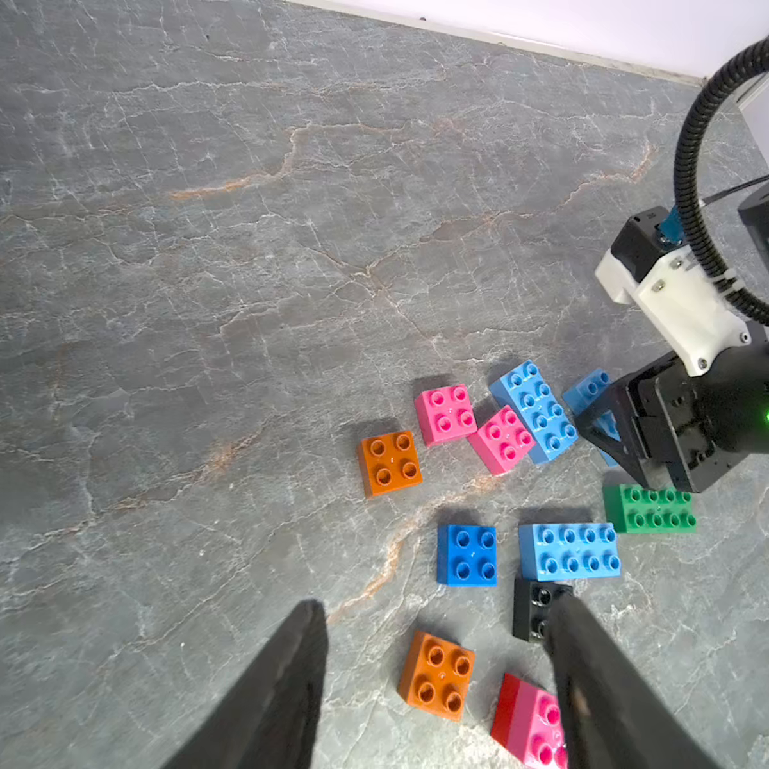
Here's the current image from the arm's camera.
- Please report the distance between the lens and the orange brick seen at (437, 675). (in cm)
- Approximately 23.2 cm.
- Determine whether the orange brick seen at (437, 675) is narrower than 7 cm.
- Yes.
